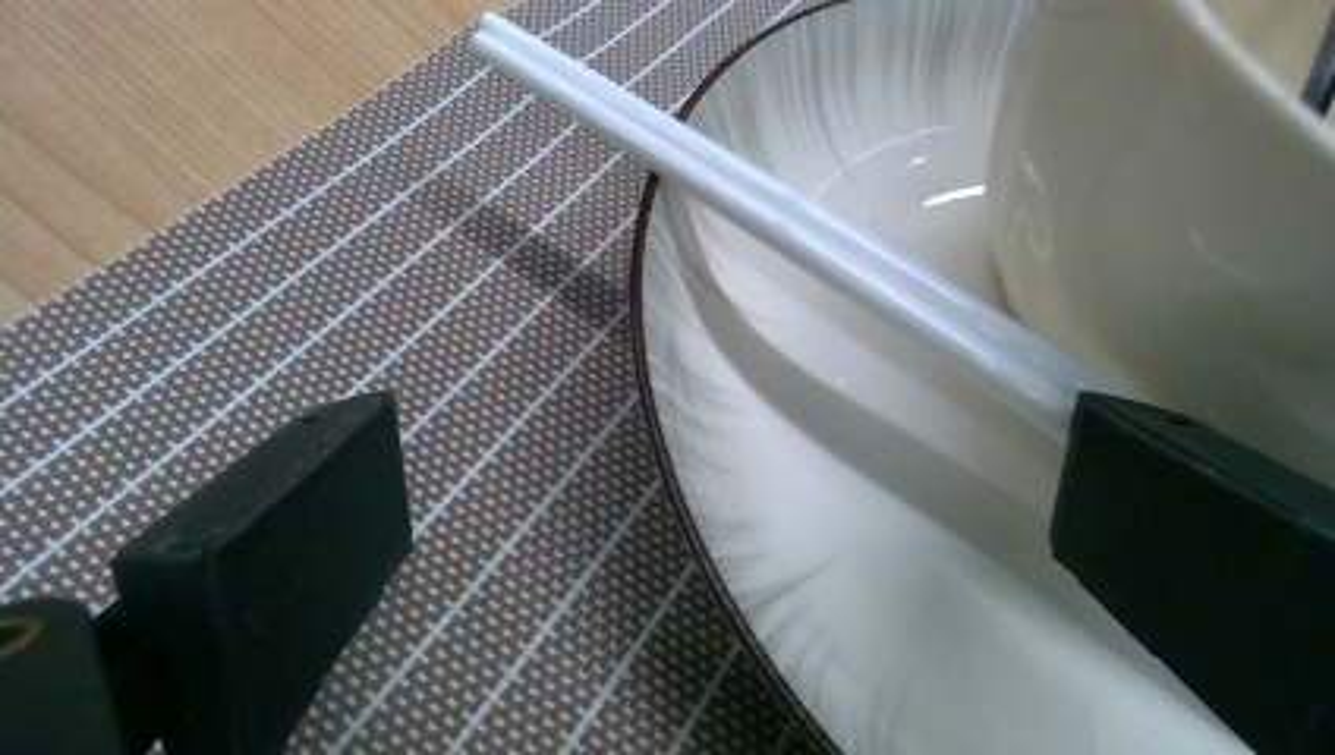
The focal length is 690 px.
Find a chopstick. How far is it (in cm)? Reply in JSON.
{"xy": [1037, 379], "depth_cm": 8.7}
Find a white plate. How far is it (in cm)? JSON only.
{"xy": [864, 482], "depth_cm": 11.5}
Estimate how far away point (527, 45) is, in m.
0.111
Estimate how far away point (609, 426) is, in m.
0.121
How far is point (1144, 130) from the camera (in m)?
0.081
